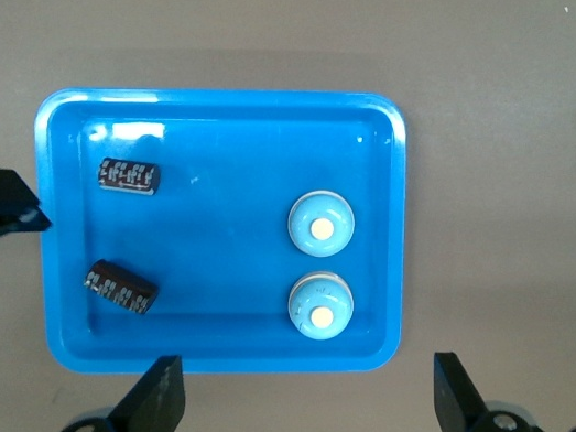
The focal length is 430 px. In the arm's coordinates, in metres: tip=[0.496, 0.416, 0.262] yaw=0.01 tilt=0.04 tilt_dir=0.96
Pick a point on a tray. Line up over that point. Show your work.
Tray: pixel (237, 154)
Spot straight below the gripper: (316, 251)
Gap right in the image ~ -0.075 m
Gap up in the image ~ 0.090 m
Image right, in the arm's axes = (cos(yaw), sin(yaw)) = (cos(0.01), sin(0.01)) = (1.000, 0.010)
Image up, in the arm's axes = (-sin(yaw), cos(yaw)) = (-0.010, 1.000)
Move = gap right * image right + gap up * image up = -0.075 * (1.000, 0.010) + 0.090 * (-0.010, 1.000) = (-0.076, 0.089) m
Target = tip + move = (0.496, 0.416) + (-0.076, 0.089) = (0.420, 0.505) m
Distance to move = sqrt((-0.076)**2 + 0.089**2) = 0.117 m
Already lined up (within 0.02 m)? 0.117 >= 0.02, so no
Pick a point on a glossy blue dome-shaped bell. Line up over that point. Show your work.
Glossy blue dome-shaped bell: pixel (319, 222)
Spot straight below the gripper: (316, 251)
Gap right in the image ~ 0.004 m
Gap up in the image ~ 0.028 m
Image right, in the arm's axes = (cos(yaw), sin(yaw)) = (cos(0.01), sin(0.01)) = (1.000, 0.010)
Image up, in the arm's axes = (-sin(yaw), cos(yaw)) = (-0.010, 1.000)
Move = gap right * image right + gap up * image up = 0.004 * (1.000, 0.010) + 0.028 * (-0.010, 1.000) = (0.004, 0.028) m
Target = tip + move = (0.496, 0.416) + (0.004, 0.028) = (0.500, 0.444) m
Distance to move = sqrt(0.004**2 + 0.028**2) = 0.028 m
Already lined up (within 0.02 m)? 0.028 >= 0.02, so no
